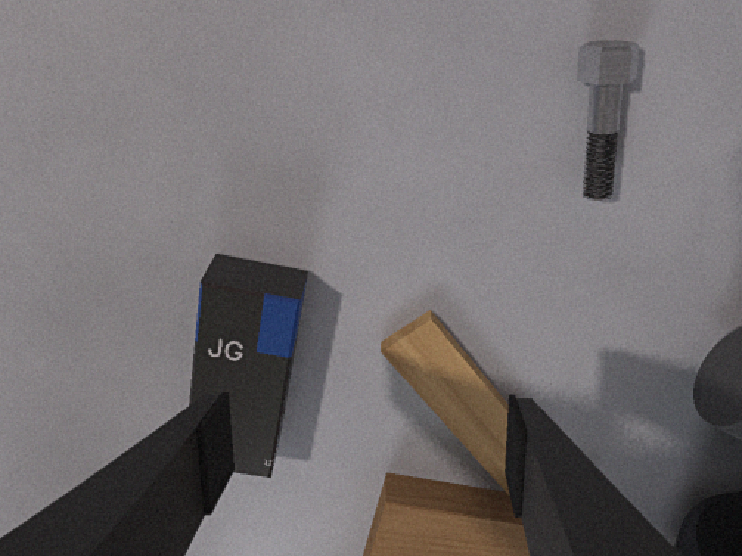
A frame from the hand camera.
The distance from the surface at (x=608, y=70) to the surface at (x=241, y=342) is 112 mm.
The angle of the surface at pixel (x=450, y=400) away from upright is 90°.
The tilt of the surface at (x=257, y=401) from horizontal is 0°.
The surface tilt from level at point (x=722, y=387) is 90°.
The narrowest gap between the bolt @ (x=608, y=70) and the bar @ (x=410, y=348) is 53 mm.
